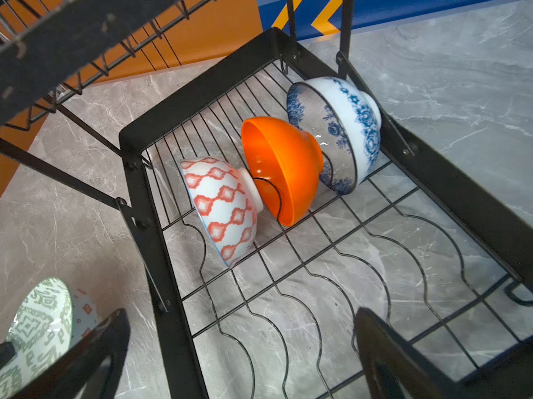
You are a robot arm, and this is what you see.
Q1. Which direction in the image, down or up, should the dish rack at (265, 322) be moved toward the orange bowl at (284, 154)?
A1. Up

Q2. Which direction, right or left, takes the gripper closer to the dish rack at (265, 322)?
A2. Right

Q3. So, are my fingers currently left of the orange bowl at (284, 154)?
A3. Yes

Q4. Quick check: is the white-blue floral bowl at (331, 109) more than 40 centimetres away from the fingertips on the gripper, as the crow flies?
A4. No

